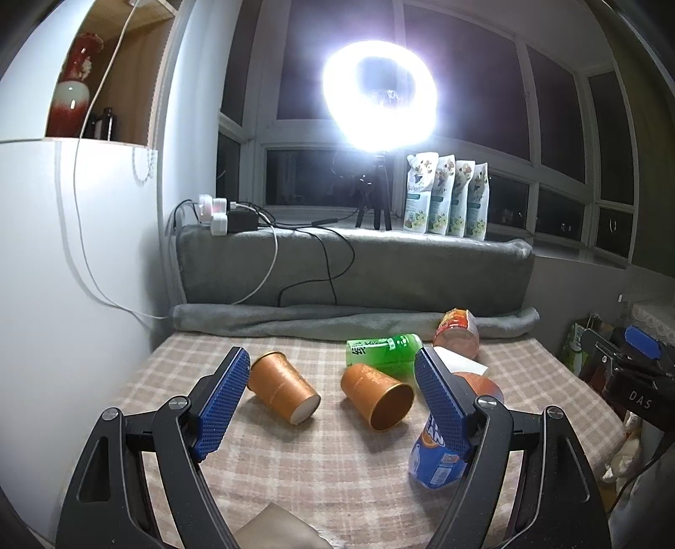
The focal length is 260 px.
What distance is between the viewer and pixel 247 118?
1.008 metres

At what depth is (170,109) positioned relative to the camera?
406 mm

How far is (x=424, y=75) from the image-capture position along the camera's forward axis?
0.444m

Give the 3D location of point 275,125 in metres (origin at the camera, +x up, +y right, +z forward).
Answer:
(0.733, -0.274, 1.050)

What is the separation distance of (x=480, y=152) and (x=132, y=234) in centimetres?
150.0

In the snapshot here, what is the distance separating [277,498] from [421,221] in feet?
2.168

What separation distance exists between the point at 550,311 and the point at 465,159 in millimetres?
922

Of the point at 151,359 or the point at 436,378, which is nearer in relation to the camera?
the point at 436,378

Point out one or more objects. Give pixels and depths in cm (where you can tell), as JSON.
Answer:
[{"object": "grey rolled blanket", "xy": [337, 321], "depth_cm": 48.8}, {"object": "green bottle", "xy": [384, 348], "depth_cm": 37.4}, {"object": "ring light", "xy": [380, 97]}]

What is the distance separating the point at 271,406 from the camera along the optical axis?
29.0 centimetres

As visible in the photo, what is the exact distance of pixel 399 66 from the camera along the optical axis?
460mm

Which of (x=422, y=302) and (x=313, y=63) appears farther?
(x=313, y=63)

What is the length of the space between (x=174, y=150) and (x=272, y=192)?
2.459 ft

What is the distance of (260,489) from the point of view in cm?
19.5

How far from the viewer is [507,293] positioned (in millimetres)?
526

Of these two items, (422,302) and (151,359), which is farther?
(422,302)

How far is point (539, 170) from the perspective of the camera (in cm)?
110.6

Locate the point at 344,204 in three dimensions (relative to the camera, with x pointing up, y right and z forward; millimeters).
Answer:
(372, 53, 1224)
